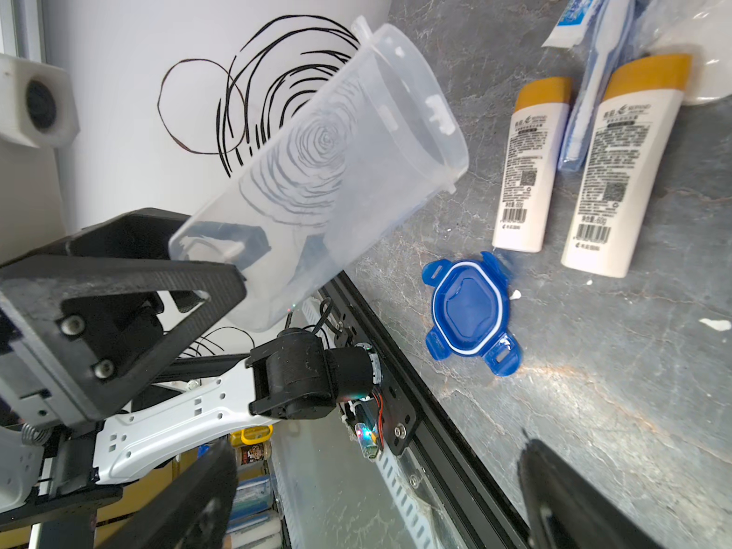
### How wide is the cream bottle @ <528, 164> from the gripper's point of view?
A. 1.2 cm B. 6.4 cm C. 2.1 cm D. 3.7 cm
D

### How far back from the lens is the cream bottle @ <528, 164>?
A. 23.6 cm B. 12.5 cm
A

